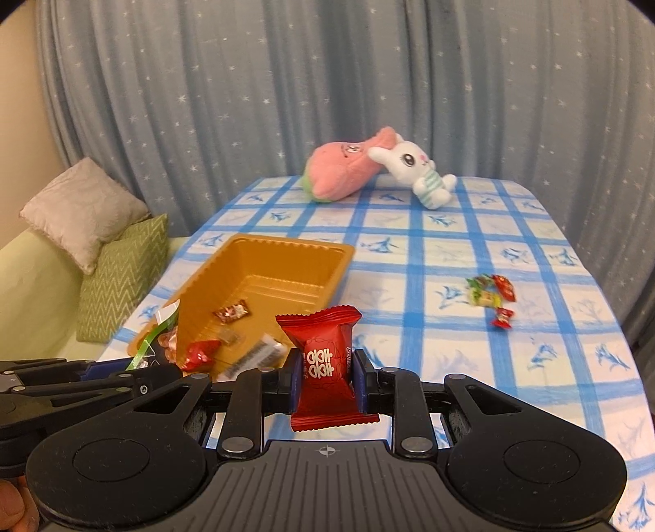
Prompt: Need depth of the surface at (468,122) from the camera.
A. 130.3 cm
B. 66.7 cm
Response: B. 66.7 cm

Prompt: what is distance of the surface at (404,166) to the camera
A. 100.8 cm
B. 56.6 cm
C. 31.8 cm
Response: B. 56.6 cm

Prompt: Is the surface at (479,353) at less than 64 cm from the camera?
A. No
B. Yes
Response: B. Yes

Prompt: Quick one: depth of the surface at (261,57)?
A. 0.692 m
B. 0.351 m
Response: A. 0.692 m

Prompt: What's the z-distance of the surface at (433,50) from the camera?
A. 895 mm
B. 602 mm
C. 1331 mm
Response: B. 602 mm

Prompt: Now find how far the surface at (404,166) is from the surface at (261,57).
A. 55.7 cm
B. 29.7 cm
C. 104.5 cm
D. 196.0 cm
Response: A. 55.7 cm

